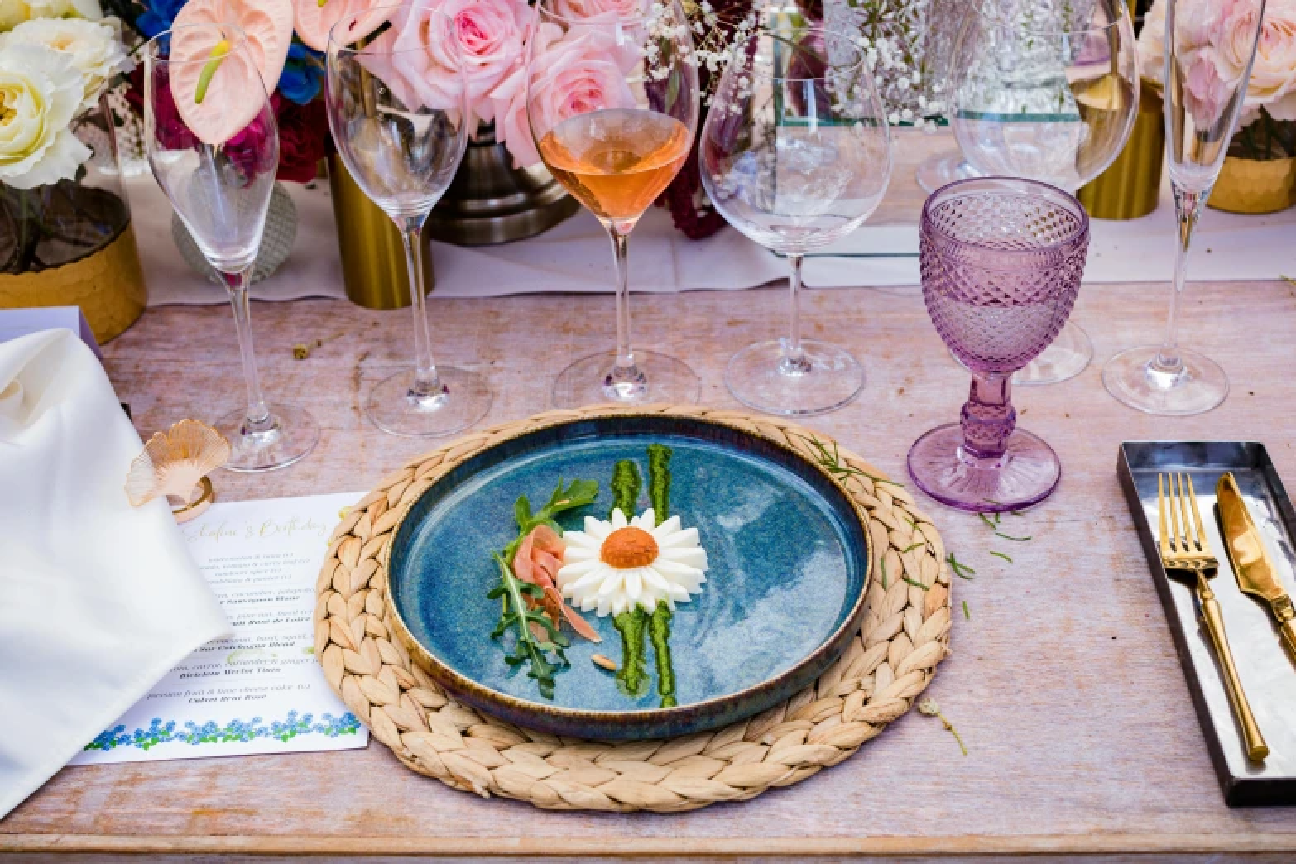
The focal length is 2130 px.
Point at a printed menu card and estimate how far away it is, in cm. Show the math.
Location: (260, 646)
Edges: (204, 755), (310, 497)
Size in pixels = sqrt((310 - 204)**2 + (755 - 497)**2) = 279 px
Actual size ~ 14.6 cm
Depth = focal length * actual size / size in pixels = 2130 * 14.6 / 279 = 111.5 cm
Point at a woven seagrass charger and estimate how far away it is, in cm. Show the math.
Location: (633, 763)
Edges: (325, 669), (945, 654)
Size in pixels = sqrt((945 - 325)**2 + (669 - 654)**2) = 620 px
Actual size ~ 31.0 cm
Depth = focal length * actual size / size in pixels = 2130 * 31.0 / 620 = 106.5 cm
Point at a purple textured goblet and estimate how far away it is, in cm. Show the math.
Location: (995, 330)
Edges: (982, 512), (1008, 181)
Size in pixels = sqrt((1008 - 982)**2 + (512 - 181)**2) = 332 px
Actual size ~ 18.6 cm
Depth = focal length * actual size / size in pixels = 2130 * 18.6 / 332 = 119.3 cm
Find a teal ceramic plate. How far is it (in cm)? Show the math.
Location: (712, 634)
Edges: (391, 581), (868, 568)
Size in pixels = sqrt((868 - 391)**2 + (581 - 568)**2) = 477 px
Actual size ~ 25.3 cm
Depth = focal length * actual size / size in pixels = 2130 * 25.3 / 477 = 113.0 cm
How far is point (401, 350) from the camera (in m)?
1.415
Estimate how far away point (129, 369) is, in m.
1.388
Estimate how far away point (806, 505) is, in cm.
116.8
